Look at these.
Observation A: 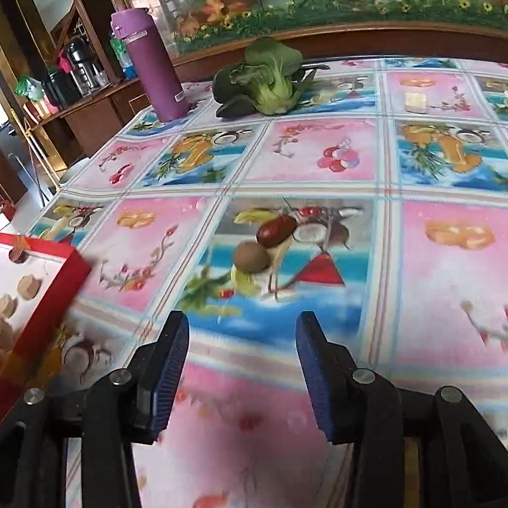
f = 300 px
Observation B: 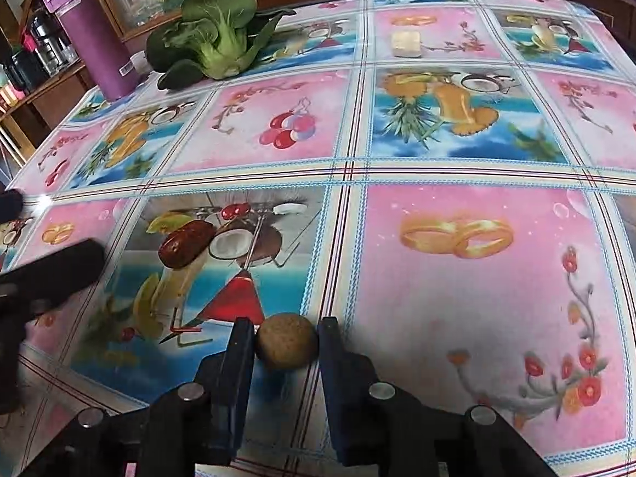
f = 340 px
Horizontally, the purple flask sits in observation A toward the left.
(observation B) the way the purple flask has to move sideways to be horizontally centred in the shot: right.
